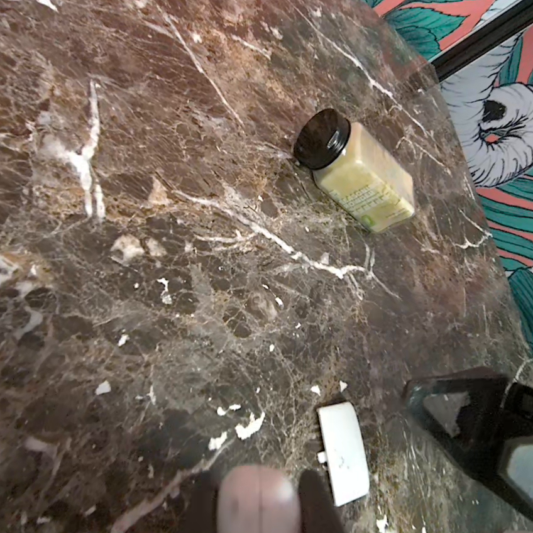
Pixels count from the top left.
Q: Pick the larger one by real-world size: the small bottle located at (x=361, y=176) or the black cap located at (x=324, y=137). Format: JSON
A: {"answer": "small bottle"}
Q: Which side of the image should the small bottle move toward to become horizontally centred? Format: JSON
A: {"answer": "left"}
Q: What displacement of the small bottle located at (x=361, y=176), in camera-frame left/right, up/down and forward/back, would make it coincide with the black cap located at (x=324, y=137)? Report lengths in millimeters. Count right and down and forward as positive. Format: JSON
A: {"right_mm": -29, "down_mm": -25, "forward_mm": -10}
